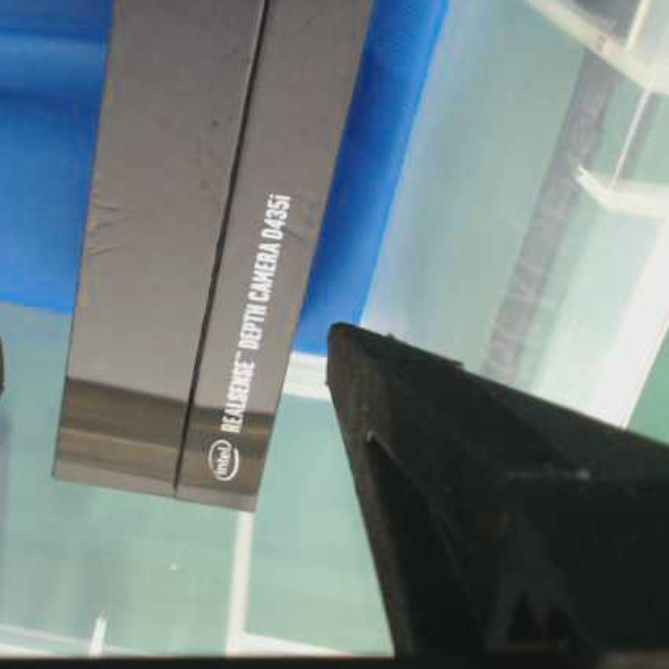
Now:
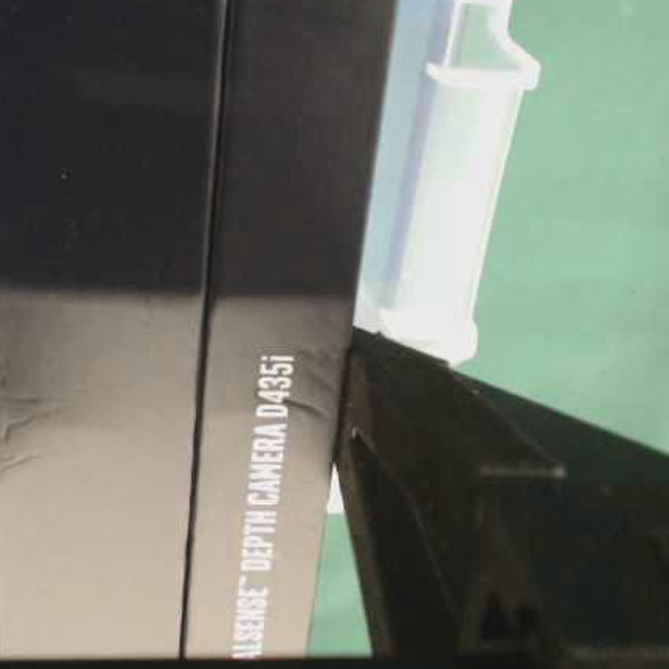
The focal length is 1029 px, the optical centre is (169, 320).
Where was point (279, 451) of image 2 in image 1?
moved
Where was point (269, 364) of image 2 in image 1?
moved
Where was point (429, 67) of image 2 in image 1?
[584, 175]
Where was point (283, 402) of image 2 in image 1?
moved
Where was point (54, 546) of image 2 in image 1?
out of view
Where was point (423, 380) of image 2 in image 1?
on the gripper
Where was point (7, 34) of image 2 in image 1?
moved
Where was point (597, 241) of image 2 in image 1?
out of view
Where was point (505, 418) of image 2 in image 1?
on the gripper
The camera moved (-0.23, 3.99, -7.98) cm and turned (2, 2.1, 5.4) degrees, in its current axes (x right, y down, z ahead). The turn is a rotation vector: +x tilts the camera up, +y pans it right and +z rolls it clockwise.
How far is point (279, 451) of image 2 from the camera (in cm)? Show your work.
Same point in image 1: it moved, so can't triangulate
Estimated depth: about 15.2 cm
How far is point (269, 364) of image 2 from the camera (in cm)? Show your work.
Same point in image 1: it moved, so can't triangulate
Estimated depth: about 14.5 cm
